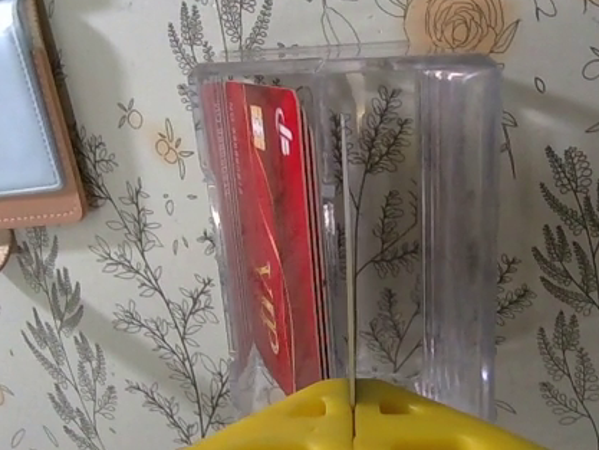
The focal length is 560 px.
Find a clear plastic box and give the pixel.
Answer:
(450, 223)

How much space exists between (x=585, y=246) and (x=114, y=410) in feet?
0.610

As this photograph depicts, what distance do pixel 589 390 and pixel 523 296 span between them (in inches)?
1.41

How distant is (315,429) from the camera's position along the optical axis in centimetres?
7.5

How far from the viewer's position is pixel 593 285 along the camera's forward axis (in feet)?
0.502

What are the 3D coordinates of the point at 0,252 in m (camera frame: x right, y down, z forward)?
(-0.110, 0.010, 0.218)

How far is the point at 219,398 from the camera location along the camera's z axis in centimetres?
21.3

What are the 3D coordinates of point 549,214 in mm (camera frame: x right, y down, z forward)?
(70, -3, 151)

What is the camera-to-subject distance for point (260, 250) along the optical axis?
0.155m

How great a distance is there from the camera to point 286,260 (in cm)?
14.7

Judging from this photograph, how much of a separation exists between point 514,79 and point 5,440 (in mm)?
258

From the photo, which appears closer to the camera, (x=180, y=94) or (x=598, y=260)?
(x=598, y=260)

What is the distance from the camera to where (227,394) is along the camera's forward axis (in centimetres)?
21.1

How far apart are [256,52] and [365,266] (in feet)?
0.237

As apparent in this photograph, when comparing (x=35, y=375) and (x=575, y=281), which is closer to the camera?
(x=575, y=281)

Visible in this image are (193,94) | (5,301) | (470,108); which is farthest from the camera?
(5,301)

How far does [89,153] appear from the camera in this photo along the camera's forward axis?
0.196m

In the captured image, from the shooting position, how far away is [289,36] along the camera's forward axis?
0.159 meters
